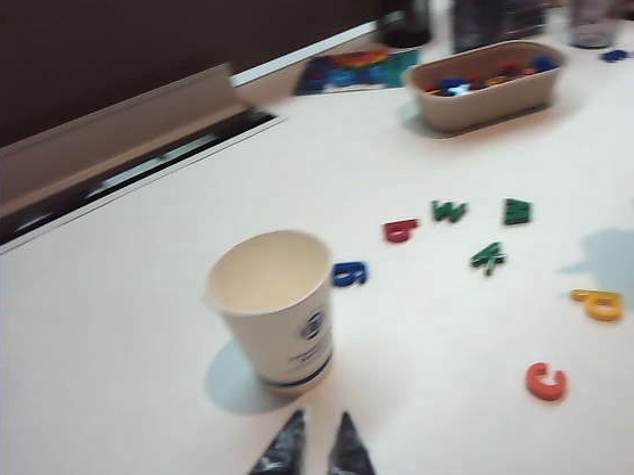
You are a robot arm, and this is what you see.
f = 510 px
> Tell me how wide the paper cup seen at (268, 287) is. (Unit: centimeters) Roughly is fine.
6 centimeters
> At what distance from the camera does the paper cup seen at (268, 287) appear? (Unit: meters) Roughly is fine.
0.34 meters
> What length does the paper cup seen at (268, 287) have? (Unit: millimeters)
95 millimeters
